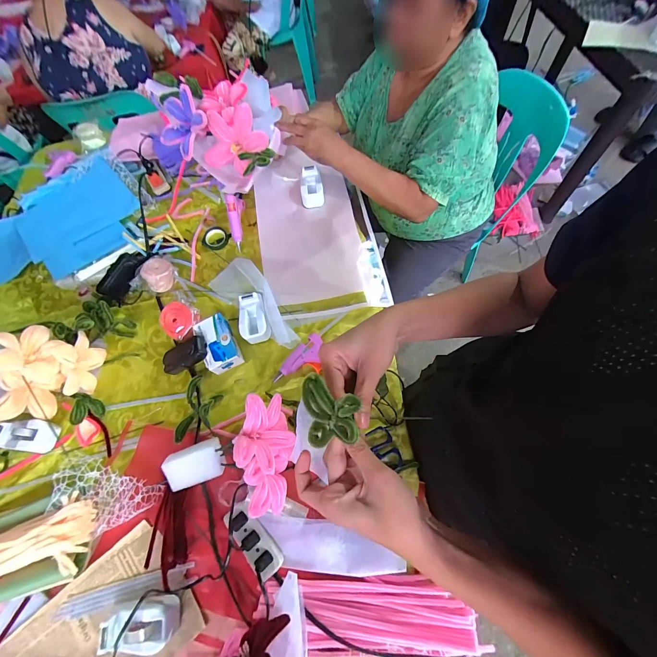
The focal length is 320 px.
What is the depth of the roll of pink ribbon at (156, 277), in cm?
69.4
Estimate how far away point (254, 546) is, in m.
0.48
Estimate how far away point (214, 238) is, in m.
0.77
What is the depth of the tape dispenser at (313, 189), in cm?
80.3
